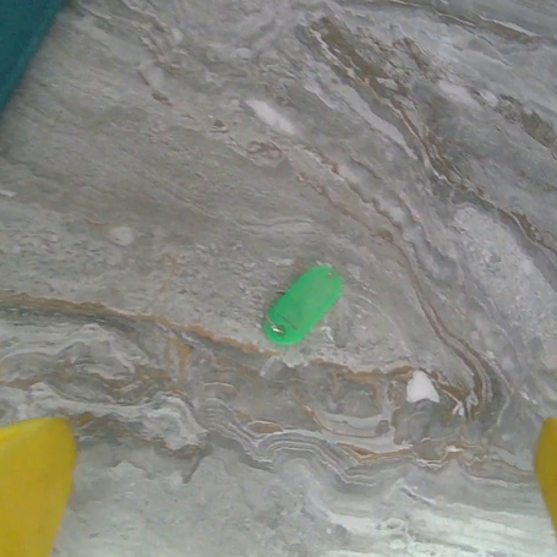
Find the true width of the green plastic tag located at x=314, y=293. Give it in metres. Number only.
0.023
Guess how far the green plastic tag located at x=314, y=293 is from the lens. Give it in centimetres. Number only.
26.0
